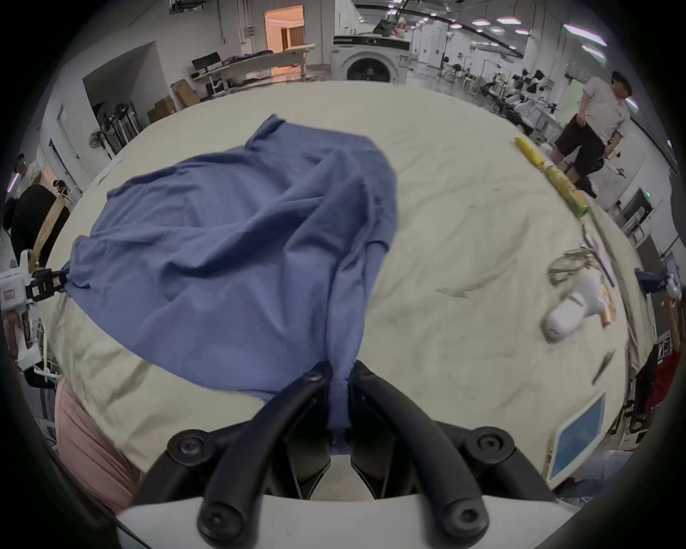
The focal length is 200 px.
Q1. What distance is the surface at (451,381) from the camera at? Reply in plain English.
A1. The surface at (451,381) is at a depth of 13.3 cm.

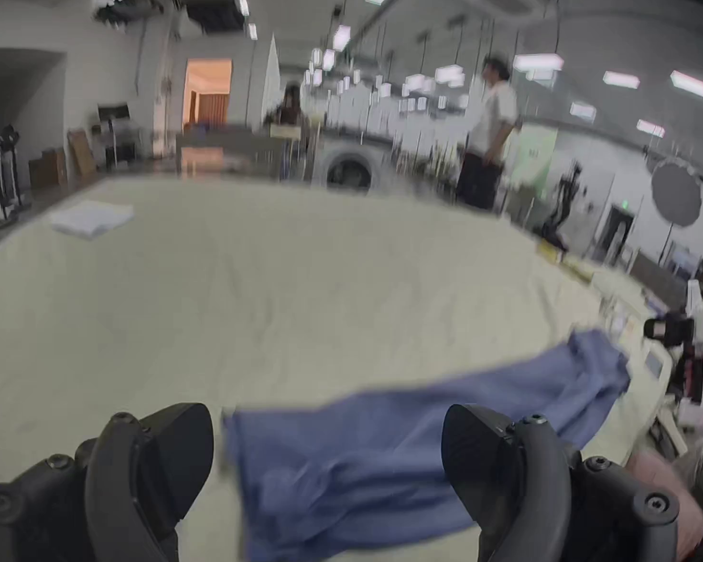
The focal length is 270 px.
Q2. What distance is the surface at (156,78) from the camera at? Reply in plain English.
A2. The surface at (156,78) is at a depth of 357.2 cm.

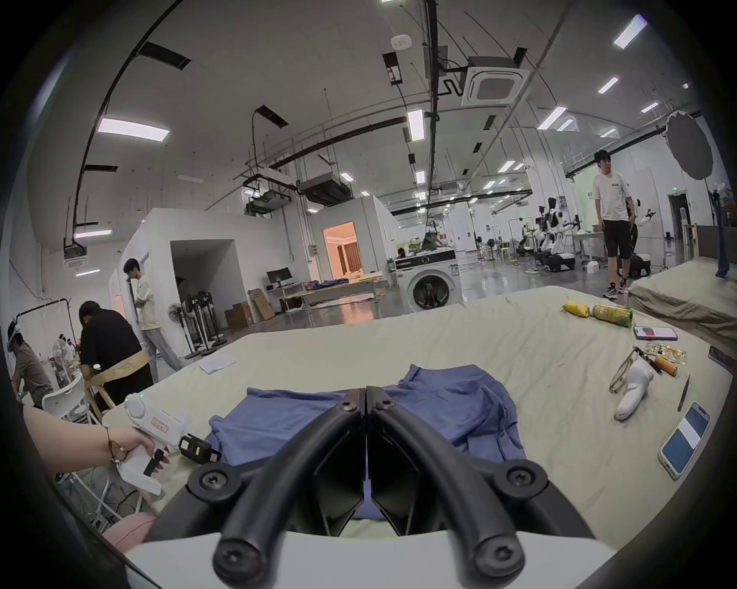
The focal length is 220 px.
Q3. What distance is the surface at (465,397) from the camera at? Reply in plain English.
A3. The surface at (465,397) is at a depth of 37.1 cm.

